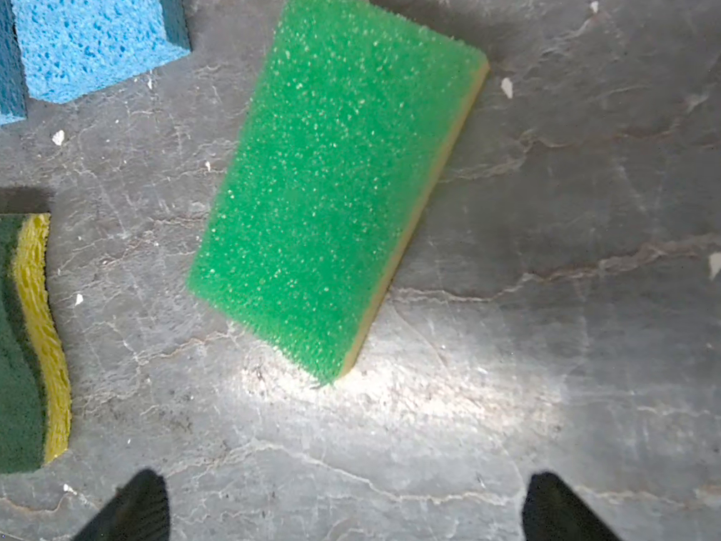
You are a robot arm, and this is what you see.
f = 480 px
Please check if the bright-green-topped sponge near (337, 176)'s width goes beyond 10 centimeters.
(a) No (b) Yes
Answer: (a)
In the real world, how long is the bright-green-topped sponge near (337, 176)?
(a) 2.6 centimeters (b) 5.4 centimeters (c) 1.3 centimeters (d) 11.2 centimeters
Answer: (d)
